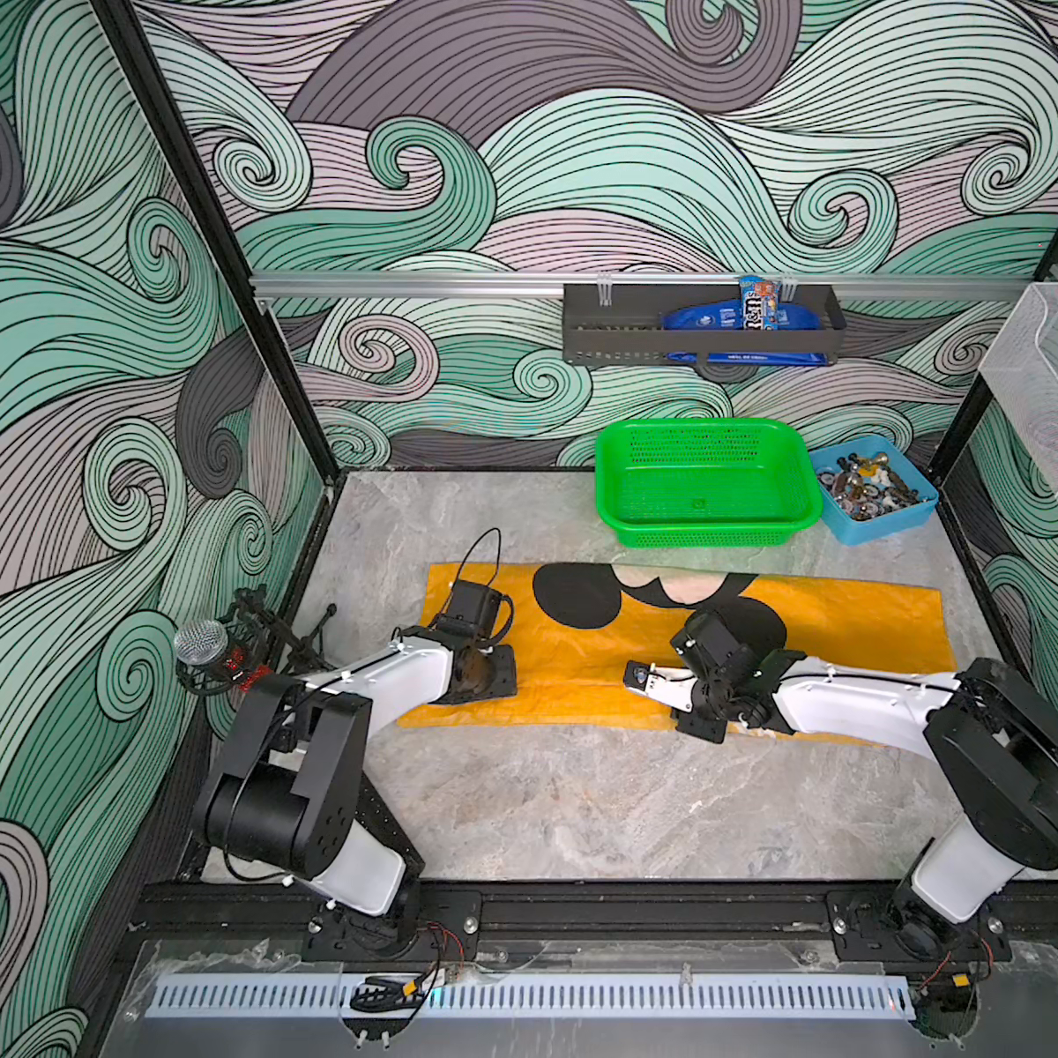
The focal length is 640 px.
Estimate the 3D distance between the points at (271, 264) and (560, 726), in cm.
80.7
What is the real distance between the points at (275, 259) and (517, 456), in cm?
50.7
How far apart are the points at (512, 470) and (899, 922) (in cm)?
92.2
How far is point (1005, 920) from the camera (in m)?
0.749
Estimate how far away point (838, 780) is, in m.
0.863
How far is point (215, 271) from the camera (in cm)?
93.1
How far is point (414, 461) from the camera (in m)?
1.272
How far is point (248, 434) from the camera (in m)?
1.006
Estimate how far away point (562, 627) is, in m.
0.992
